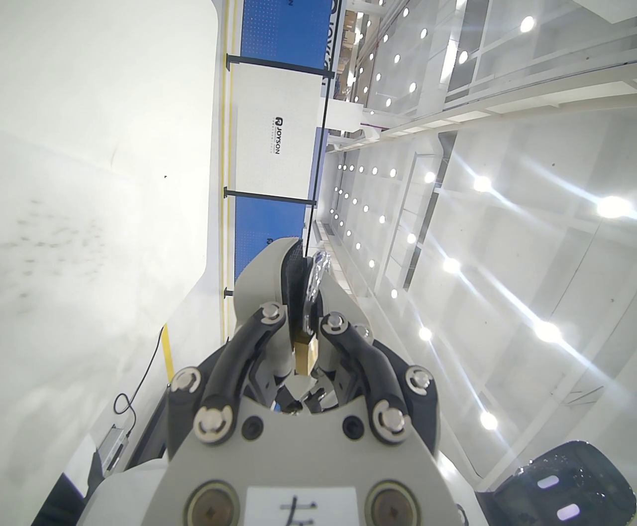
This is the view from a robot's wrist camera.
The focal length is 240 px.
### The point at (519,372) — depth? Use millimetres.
~6195 mm

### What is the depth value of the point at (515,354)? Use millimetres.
~6365 mm

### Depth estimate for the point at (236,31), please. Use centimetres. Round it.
~227 cm

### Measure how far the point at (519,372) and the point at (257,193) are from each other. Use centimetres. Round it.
~816 cm

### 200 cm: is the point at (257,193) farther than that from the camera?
Yes

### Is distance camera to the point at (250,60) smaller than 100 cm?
No

